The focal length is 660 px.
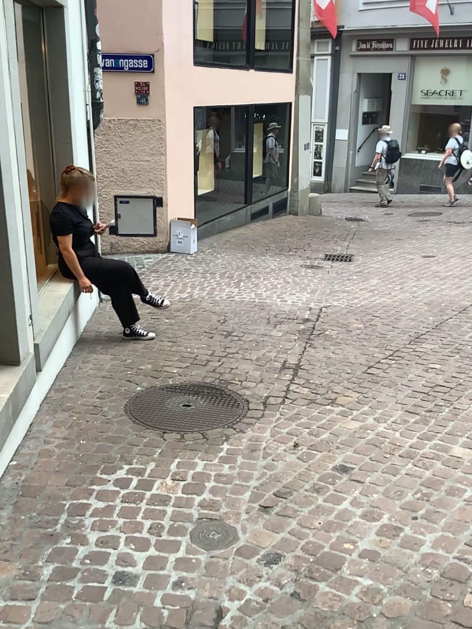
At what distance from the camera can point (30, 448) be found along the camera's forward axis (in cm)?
336

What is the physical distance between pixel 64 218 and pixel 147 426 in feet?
6.36

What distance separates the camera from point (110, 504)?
9.40 ft

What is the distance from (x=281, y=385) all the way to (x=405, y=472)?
1.31 metres

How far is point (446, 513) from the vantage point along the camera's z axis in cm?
270

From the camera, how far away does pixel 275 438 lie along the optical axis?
3518 millimetres

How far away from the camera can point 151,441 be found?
3.48 meters

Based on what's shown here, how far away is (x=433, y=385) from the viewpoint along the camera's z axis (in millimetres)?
4107

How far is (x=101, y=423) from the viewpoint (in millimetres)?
3686

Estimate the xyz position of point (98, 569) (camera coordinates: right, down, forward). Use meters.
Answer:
(-0.51, 0.93, 2.43)

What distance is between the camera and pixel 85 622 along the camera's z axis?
7.10 ft

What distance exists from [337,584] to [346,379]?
2.08 metres

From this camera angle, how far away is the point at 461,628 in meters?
2.06

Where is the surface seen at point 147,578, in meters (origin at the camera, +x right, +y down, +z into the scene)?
(-0.32, 0.95, 2.40)

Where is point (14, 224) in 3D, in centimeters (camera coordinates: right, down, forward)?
(-110, -45, 326)
